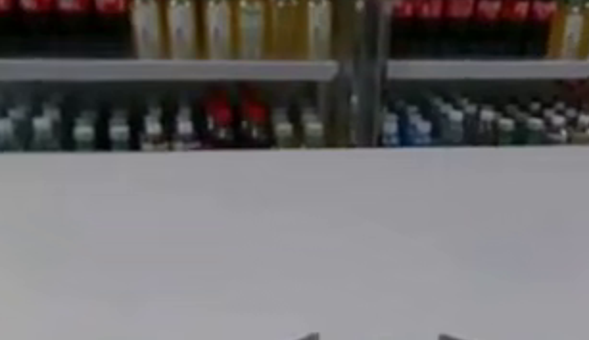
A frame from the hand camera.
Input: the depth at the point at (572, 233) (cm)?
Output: 46.8 cm
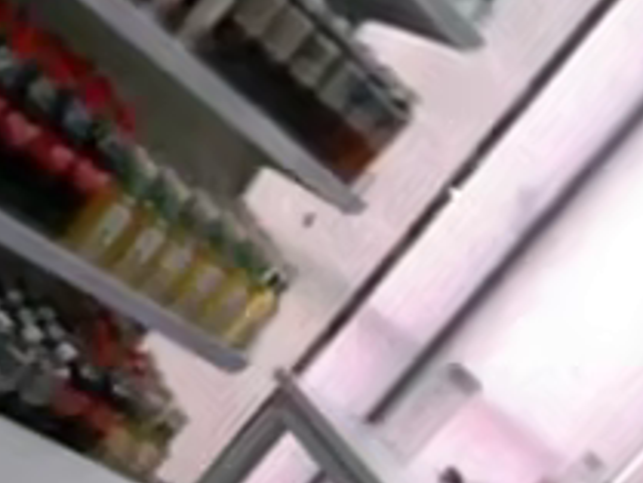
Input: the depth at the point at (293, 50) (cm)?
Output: 171.2 cm
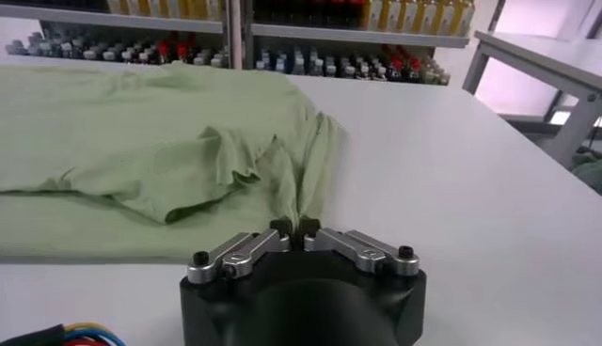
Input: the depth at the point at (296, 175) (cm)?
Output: 27.8 cm
